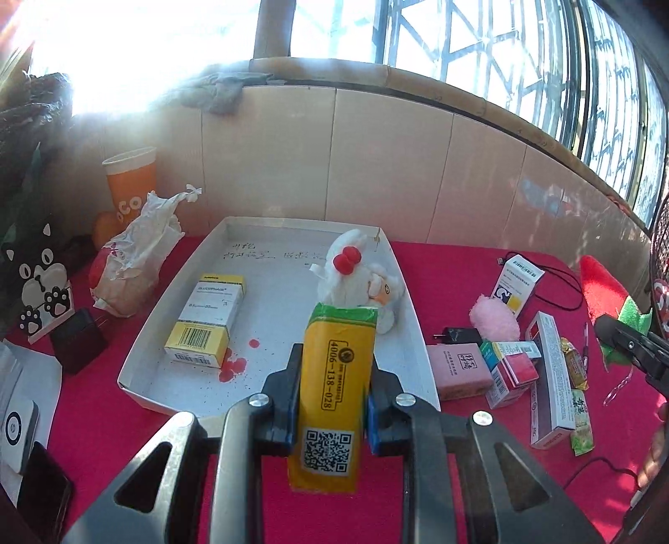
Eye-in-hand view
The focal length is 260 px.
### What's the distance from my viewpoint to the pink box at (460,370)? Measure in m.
~0.203 m

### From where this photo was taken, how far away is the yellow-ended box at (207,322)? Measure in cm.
~22.6 cm

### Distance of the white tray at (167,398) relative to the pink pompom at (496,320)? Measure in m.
~0.339 m

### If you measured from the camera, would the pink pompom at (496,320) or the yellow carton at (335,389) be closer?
the yellow carton

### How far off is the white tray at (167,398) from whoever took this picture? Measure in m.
~0.178 m

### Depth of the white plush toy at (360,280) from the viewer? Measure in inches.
~9.2 in

